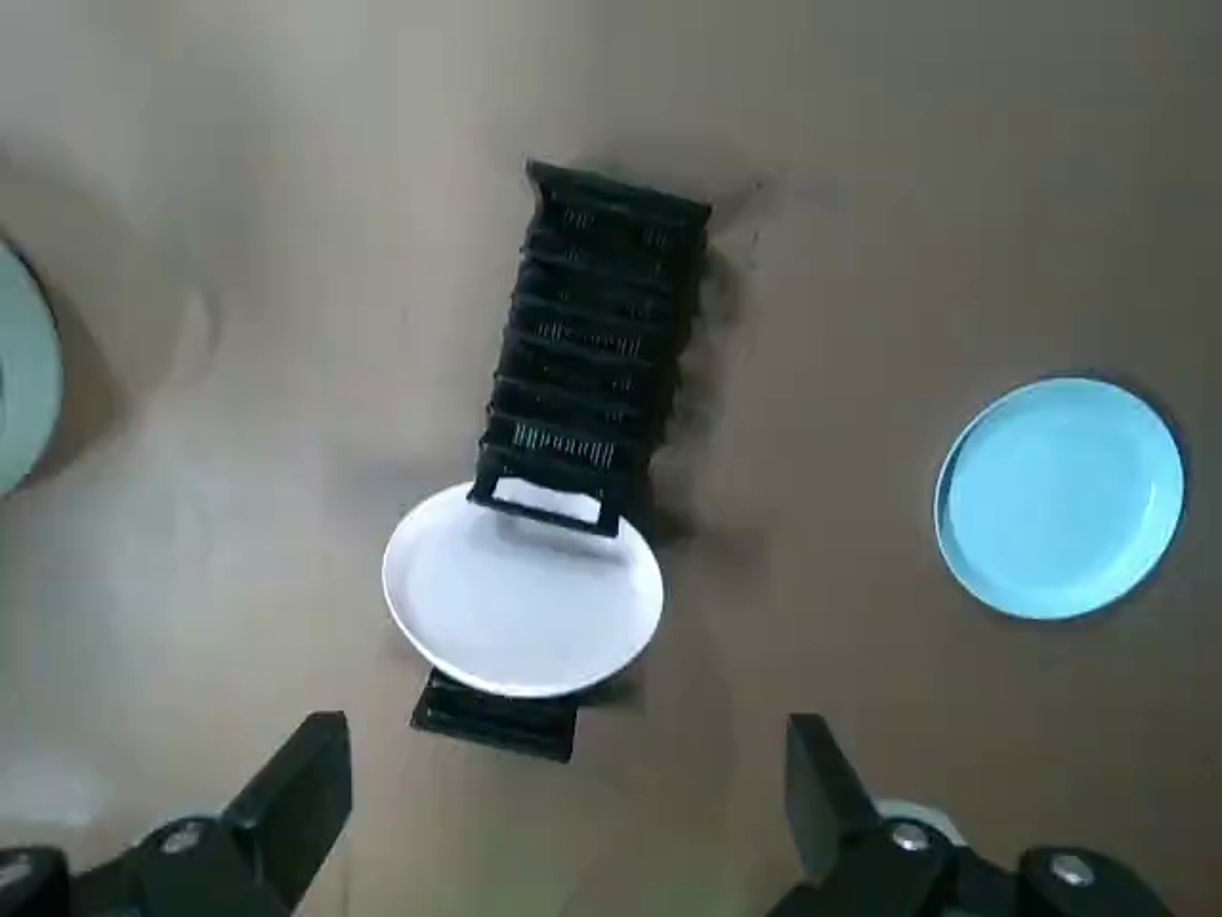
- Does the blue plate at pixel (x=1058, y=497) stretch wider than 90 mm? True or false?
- true
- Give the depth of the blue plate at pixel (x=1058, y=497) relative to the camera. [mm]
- 563 mm
